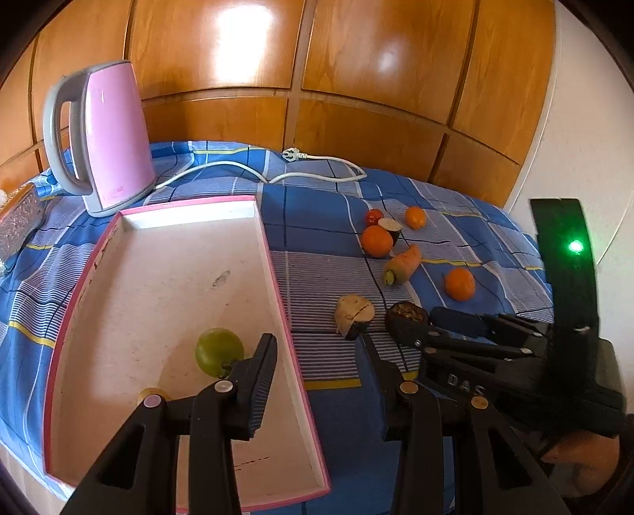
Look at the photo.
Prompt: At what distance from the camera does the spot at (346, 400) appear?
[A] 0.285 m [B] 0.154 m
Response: B

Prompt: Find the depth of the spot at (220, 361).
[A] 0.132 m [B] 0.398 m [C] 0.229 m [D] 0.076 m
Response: A

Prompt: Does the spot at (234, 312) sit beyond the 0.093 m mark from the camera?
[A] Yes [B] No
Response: A

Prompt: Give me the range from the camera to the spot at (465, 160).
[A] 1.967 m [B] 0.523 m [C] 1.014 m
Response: B

